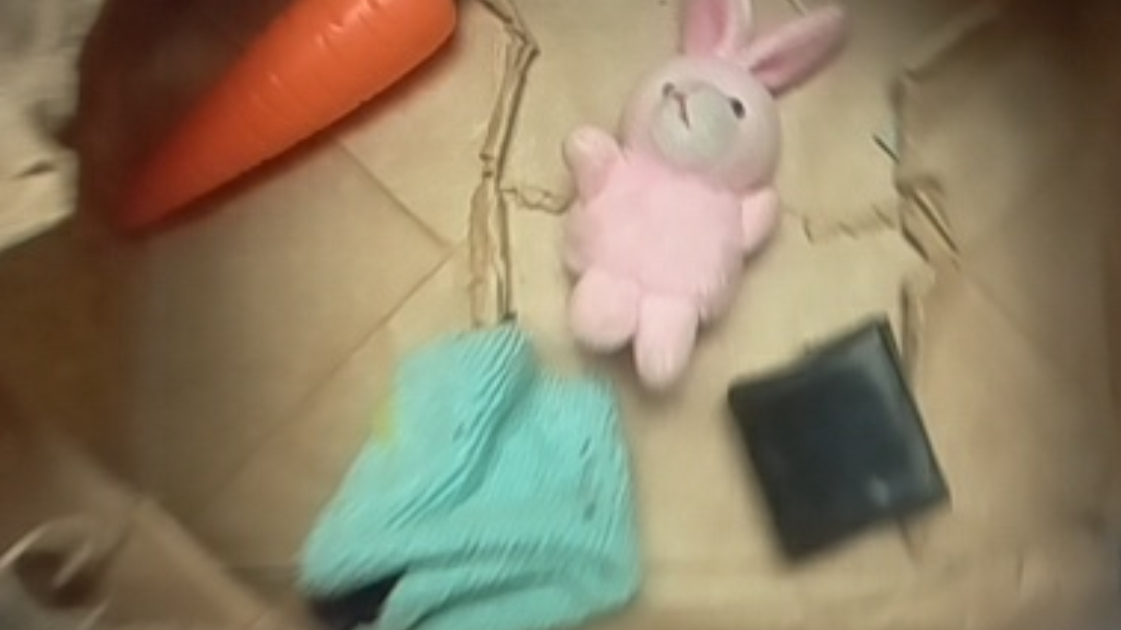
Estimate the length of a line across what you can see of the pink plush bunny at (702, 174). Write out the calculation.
Physical span ≈ 4.2 cm
Endpoints: (623, 127), (776, 217)
Span in the image = √((776 − 623)² + (217 − 127)²) = 178 px
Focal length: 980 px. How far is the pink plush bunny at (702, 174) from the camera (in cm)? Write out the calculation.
Distance = focal length × physical span / span in the image = 980 × 4.2 / 178 = 23.1 cm
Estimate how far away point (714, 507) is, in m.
0.247
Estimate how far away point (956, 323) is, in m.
0.251
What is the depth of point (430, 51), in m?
0.237
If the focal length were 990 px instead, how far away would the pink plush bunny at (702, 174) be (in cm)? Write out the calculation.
Distance = focal length × physical span / span in the image = 990 × 4.2 / 178 = 23.4 cm
